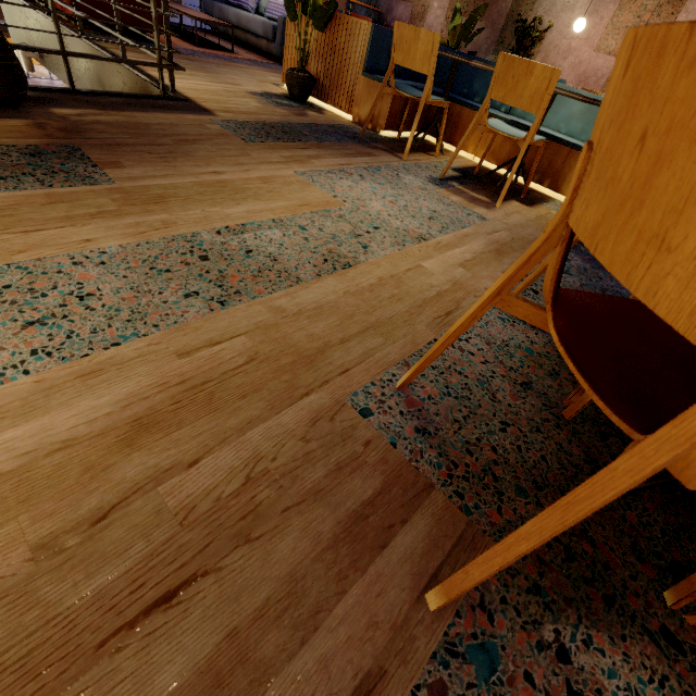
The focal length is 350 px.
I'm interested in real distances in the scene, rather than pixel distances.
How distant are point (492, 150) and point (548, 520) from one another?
405 cm

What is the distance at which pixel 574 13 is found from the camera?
6.68m

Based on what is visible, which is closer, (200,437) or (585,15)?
(200,437)

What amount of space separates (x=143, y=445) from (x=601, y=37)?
9.88 meters

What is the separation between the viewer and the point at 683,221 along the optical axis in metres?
0.38

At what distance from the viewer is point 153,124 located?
2.27 metres

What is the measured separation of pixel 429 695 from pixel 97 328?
112 centimetres

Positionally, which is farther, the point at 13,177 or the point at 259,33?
the point at 259,33

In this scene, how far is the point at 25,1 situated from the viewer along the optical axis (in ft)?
14.2

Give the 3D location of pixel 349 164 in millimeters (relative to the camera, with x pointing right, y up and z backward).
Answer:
(12, 1378, -2617)

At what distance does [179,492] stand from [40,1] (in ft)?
24.4

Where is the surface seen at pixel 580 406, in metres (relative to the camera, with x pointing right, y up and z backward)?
(0.73, -0.18, -1.09)

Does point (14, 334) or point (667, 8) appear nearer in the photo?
point (14, 334)

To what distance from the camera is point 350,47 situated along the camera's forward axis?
3494 millimetres

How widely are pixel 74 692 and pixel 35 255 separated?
3.91ft

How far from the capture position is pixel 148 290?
1132 millimetres

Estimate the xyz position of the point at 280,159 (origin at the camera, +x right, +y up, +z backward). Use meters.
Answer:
(-0.46, 1.27, -2.35)

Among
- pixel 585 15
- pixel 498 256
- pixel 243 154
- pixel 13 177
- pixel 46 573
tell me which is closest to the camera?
pixel 46 573

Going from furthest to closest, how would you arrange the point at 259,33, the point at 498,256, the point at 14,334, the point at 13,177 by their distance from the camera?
the point at 259,33, the point at 498,256, the point at 13,177, the point at 14,334

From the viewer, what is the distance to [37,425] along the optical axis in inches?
29.6

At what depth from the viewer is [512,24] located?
24.2 ft

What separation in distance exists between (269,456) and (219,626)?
1.05ft

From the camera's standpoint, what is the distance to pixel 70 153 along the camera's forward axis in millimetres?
1699
